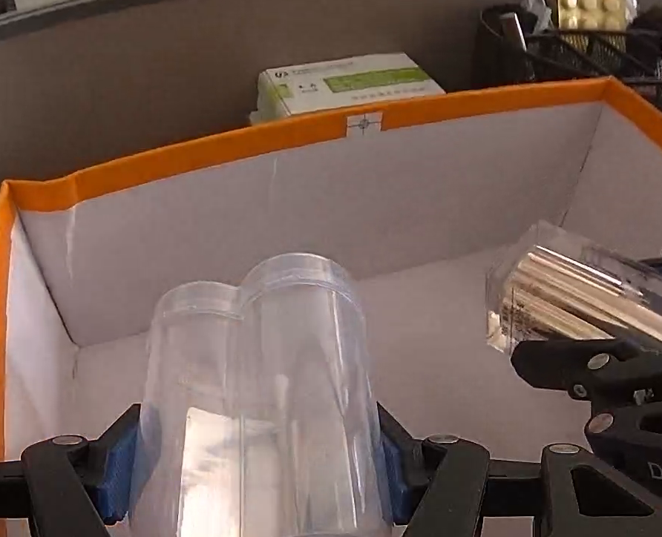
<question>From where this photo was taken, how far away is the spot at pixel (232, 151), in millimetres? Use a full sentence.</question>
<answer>Measured from the camera, the spot at pixel (232, 151) is 198 millimetres away.</answer>
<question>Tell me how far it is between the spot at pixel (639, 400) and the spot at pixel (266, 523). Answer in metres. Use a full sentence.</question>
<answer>The direct distance between the spot at pixel (639, 400) and the spot at pixel (266, 523) works out to 0.10 metres.</answer>
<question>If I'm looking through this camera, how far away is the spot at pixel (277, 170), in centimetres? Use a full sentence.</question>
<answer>Seen from the camera, the spot at pixel (277, 170) lies at a depth of 21 centimetres.</answer>
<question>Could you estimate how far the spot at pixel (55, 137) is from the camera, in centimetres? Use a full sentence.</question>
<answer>The depth of the spot at pixel (55, 137) is 29 centimetres.</answer>
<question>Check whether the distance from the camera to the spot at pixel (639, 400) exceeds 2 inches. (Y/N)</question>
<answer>Y</answer>
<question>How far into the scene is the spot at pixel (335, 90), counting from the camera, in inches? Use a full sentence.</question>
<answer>Seen from the camera, the spot at pixel (335, 90) lies at a depth of 12 inches.</answer>
